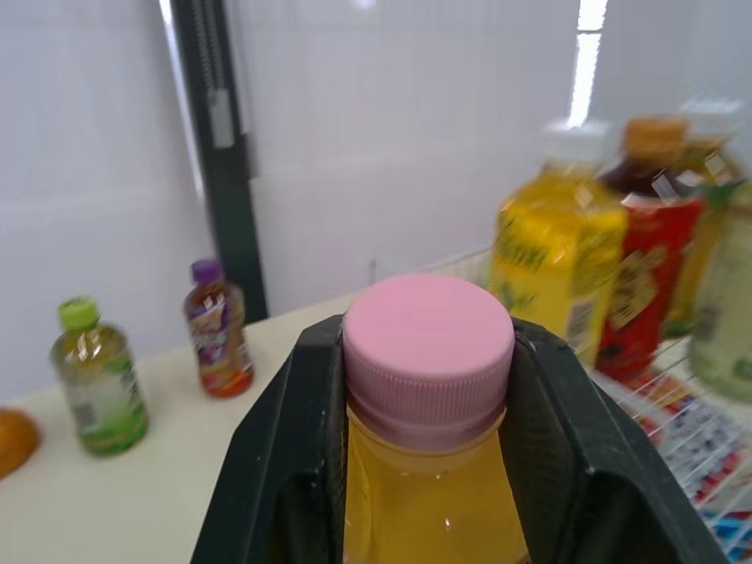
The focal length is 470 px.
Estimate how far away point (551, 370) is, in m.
0.072
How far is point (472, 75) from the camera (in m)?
0.833
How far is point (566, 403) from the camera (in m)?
0.065
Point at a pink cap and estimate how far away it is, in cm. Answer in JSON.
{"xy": [429, 340], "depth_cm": 7.9}
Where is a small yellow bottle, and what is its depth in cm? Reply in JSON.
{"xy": [562, 226], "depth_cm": 21.6}
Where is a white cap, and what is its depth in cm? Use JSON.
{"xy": [568, 143], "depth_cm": 21.4}
